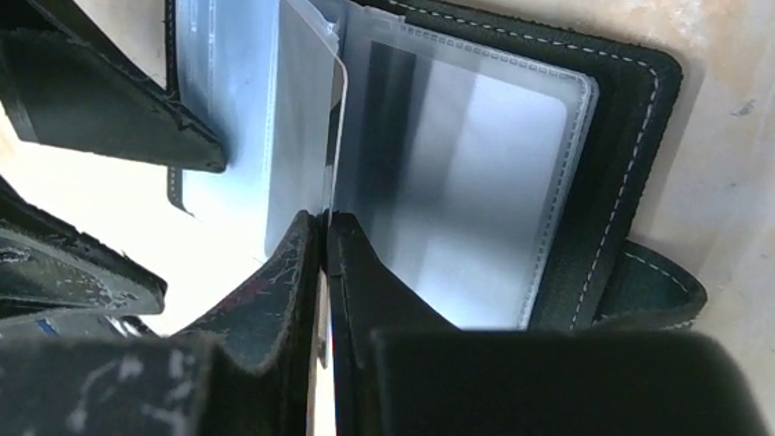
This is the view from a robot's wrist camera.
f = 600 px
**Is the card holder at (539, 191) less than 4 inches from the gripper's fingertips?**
yes

